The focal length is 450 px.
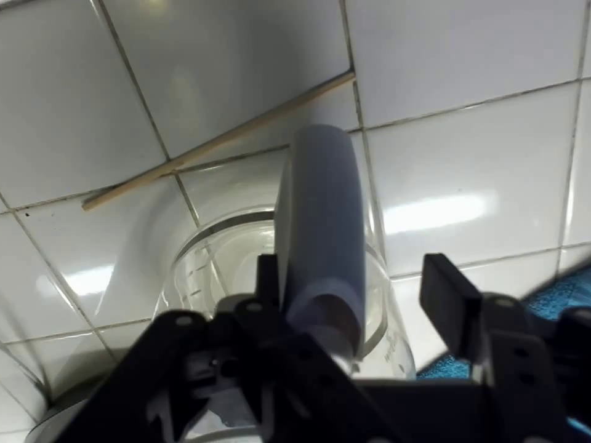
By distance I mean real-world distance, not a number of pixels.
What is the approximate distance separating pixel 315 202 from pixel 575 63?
0.164 meters

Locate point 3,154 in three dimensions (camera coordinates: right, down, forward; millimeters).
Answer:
(-170, -39, 254)

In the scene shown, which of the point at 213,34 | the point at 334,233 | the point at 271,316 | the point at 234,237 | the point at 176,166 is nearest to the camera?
the point at 271,316

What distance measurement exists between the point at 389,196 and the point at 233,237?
0.331 feet

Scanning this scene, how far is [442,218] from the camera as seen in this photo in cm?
28.5

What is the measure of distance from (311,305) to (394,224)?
6.33 inches

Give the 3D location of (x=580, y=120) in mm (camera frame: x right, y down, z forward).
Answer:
(150, -54, 248)

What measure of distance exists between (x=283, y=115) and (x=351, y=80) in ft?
0.130

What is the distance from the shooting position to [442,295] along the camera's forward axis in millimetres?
150

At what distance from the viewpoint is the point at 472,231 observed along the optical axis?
29.1cm

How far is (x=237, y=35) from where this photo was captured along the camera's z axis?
22.0cm

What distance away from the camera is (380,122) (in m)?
0.247

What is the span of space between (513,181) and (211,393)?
0.224m

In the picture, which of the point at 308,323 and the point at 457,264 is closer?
the point at 308,323

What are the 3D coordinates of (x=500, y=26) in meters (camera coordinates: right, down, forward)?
(0.096, -0.092, 0.220)

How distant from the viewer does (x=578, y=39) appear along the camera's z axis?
22.4 cm

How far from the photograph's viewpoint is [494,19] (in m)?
0.218

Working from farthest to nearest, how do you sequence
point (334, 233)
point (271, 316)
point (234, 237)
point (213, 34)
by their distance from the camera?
point (234, 237)
point (213, 34)
point (334, 233)
point (271, 316)

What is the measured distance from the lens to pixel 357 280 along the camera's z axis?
14.6 cm

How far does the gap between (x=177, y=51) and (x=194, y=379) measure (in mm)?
171

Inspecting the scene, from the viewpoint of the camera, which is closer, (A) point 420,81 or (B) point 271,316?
(B) point 271,316

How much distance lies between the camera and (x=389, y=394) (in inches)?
3.68

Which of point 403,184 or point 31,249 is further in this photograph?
point 31,249
